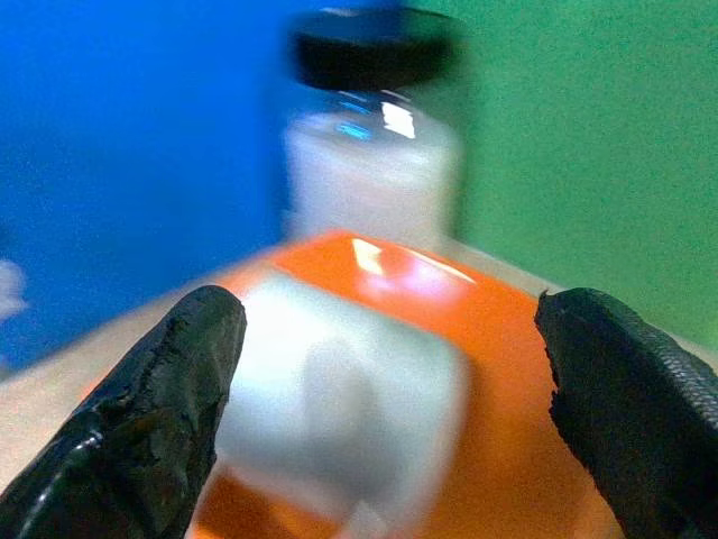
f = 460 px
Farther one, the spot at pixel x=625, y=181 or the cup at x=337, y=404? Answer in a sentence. Between the cup at x=337, y=404 and the spot at pixel x=625, y=181, the one that lies farther from the camera is the spot at pixel x=625, y=181.
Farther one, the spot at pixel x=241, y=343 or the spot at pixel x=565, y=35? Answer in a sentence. Between the spot at pixel x=565, y=35 and the spot at pixel x=241, y=343, the one that lies farther from the camera is the spot at pixel x=565, y=35.
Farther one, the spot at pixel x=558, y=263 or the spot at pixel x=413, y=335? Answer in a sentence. Between the spot at pixel x=413, y=335 and the spot at pixel x=558, y=263, the one that lies farther from the camera is the spot at pixel x=558, y=263.
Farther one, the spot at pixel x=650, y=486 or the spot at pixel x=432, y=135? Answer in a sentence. Between the spot at pixel x=432, y=135 and the spot at pixel x=650, y=486, the one that lies farther from the camera is the spot at pixel x=432, y=135.
